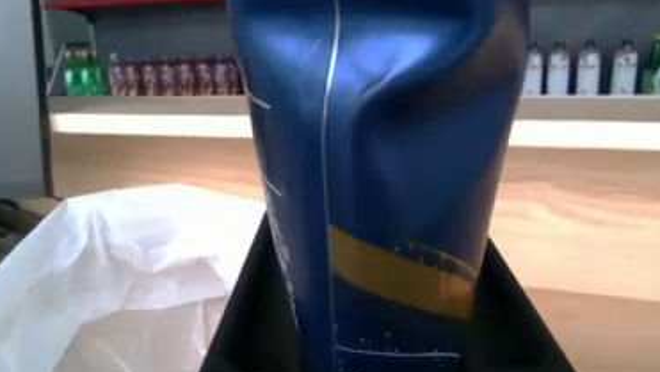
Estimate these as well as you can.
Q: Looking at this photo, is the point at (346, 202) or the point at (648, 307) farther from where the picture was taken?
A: The point at (648, 307)
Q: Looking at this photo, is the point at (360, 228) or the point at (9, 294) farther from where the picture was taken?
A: The point at (9, 294)
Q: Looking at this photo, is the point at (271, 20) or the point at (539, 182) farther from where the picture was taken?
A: The point at (539, 182)
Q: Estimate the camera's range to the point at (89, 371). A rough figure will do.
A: Approx. 41 cm
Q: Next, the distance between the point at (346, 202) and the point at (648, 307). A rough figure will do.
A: Approx. 52 cm
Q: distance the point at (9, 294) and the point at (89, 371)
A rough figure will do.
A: Approx. 9 cm
